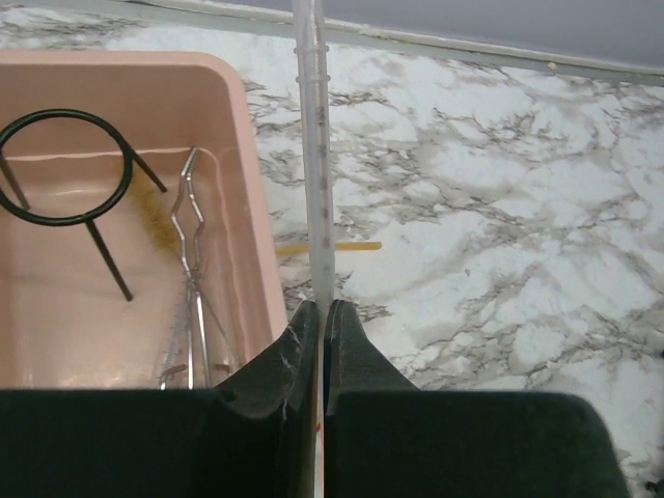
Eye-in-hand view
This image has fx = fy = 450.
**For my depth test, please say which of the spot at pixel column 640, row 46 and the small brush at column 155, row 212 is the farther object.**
spot at pixel column 640, row 46

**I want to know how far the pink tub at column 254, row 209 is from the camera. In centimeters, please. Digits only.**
29.3

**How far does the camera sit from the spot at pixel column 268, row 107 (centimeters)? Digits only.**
48.9

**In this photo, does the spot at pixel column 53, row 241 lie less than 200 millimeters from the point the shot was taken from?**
No

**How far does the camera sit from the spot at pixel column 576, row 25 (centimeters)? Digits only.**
60.6

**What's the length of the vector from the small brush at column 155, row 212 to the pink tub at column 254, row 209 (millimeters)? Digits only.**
141

